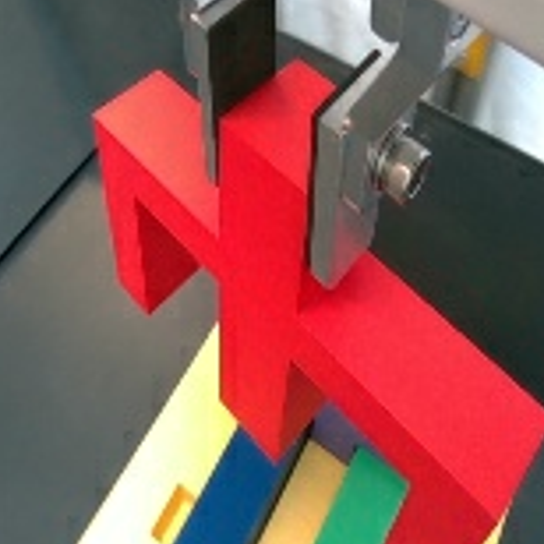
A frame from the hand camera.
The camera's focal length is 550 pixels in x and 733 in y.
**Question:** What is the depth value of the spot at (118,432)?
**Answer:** 44.2 cm

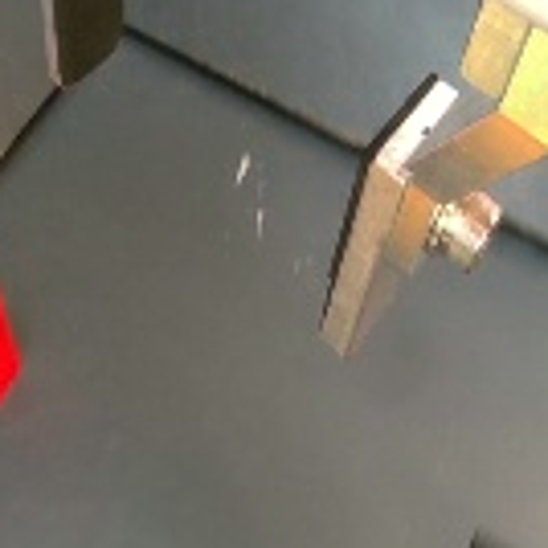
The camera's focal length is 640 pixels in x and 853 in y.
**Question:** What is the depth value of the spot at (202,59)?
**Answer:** 39.6 cm

